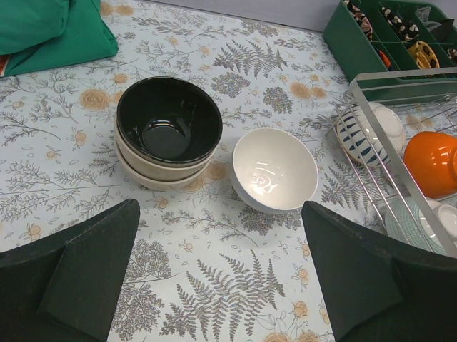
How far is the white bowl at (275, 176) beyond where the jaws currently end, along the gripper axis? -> 16.8 centimetres
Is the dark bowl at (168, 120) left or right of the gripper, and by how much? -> left: 6.5 centimetres
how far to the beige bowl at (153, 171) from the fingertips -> 15.8 centimetres
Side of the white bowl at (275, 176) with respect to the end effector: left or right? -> right
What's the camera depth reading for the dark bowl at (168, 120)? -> 34.0 centimetres
